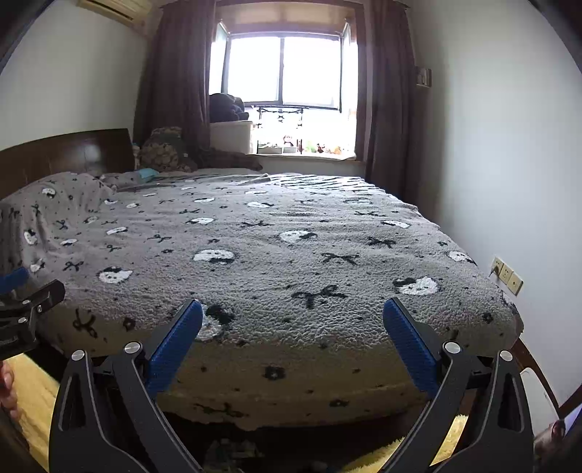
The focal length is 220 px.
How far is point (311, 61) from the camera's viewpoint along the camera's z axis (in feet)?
6.75

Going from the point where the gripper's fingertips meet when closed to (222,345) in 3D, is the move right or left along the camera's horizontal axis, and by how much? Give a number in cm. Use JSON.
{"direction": "left", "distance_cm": 9.3}

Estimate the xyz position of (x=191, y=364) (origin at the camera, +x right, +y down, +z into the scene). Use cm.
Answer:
(-13.8, 17.5, 25.8)

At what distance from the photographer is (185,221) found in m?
0.67

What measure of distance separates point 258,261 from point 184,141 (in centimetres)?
175.1

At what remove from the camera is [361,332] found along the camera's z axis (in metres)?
0.28

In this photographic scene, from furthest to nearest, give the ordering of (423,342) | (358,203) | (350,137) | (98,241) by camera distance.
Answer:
(350,137) → (358,203) → (98,241) → (423,342)

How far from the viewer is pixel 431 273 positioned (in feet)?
1.30

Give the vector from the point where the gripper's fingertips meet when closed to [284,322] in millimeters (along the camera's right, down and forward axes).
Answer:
(-8, 80, 170)

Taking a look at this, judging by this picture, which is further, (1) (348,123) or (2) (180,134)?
(1) (348,123)

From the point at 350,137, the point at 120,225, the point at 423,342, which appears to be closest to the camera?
the point at 423,342

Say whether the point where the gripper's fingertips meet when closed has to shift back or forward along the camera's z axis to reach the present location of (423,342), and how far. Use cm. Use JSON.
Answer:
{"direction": "back", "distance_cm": 5.8}

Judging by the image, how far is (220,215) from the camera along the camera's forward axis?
2.319 ft

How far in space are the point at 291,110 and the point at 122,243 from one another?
2.07m

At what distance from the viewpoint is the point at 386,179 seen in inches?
68.73

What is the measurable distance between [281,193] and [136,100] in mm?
1894

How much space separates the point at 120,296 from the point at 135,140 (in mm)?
1996

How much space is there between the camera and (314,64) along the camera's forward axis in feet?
6.81

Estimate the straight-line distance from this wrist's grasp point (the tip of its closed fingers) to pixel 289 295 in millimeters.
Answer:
229

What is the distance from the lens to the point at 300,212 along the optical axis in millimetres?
750

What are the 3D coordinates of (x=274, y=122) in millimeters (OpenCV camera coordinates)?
(-171, -1310, 2262)

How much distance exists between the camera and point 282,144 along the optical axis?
1998 millimetres

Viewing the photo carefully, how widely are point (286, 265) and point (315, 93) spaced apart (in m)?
2.54

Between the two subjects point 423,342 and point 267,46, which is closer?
point 423,342

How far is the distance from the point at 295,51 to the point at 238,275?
2838mm

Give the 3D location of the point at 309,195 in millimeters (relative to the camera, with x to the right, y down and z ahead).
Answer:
(81, -187, 934)
